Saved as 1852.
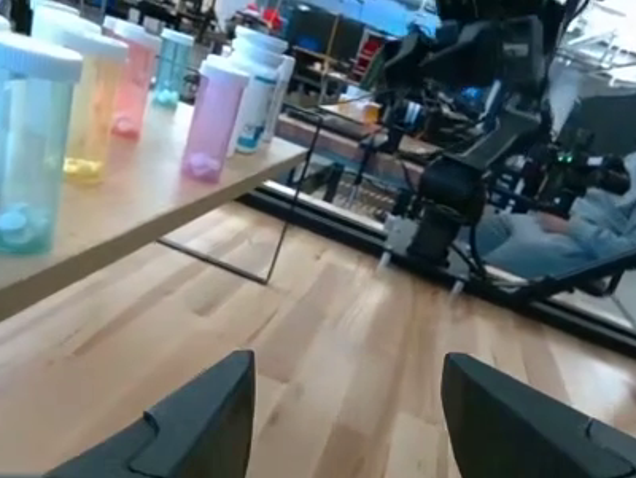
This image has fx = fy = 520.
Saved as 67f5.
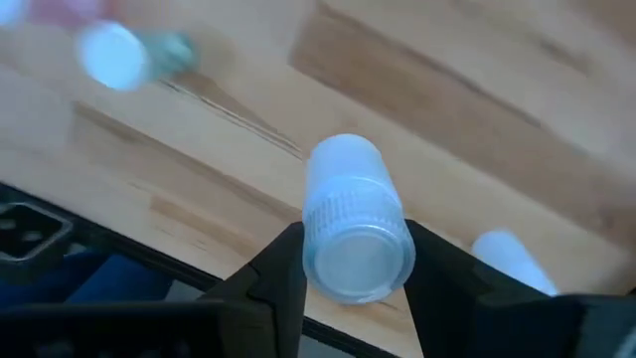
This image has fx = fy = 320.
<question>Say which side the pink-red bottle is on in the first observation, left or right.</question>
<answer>left</answer>
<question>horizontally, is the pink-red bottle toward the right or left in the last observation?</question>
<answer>left</answer>
